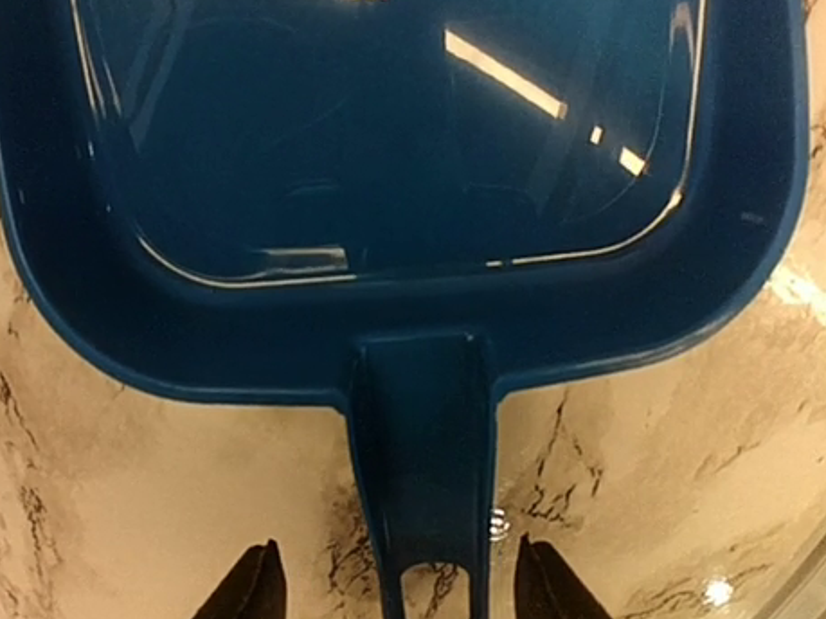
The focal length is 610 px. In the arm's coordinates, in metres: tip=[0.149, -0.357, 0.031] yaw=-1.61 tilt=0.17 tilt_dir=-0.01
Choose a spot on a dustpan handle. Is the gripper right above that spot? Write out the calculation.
Dustpan handle: at (421, 418)
Going straight down, the gripper lands at: (400, 564)
Error right in the image ≈ 0.004 m
Error up in the image ≈ 0.030 m
Image right, in the arm's axes = (cos(yaw), sin(yaw)) = (cos(-1.61), sin(-1.61)) = (-0.039, -0.999)
Image up, in the arm's axes = (-sin(yaw), cos(yaw)) = (0.999, -0.039)
Move = error right × image right + error up × image up = 0.004 × (-0.039, -0.999) + 0.030 × (0.999, -0.039) = (0.030, -0.005) m
New position = tip + move = (0.149, -0.357) + (0.030, -0.005) = (0.179, -0.362) m
Length of the move = √(0.030² + (-0.005)²) = 0.030 m
Lined up (within 0.02 m)? 0.030 ≥ 0.02, so no
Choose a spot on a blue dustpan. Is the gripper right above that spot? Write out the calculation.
Blue dustpan: at (402, 121)
Going straight down, the gripper lands at: (400, 564)
Error right in the image ≈ 0.001 m
Error up in the image ≈ 0.072 m
Image right, in the arm's axes = (cos(yaw), sin(yaw)) = (cos(-1.61), sin(-1.61)) = (-0.039, -0.999)
Image up, in the arm's axes = (-sin(yaw), cos(yaw)) = (0.999, -0.039)
Move = error right × image right + error up × image up = 0.001 × (-0.039, -0.999) + 0.072 × (0.999, -0.039) = (0.072, -0.004) m
New position = tip + move = (0.149, -0.357) + (0.072, -0.004) = (0.221, -0.361) m
Length of the move = √(0.072² + (-0.004)²) = 0.072 m
Lined up (within 0.02 m)? 0.072 ≥ 0.02, so no
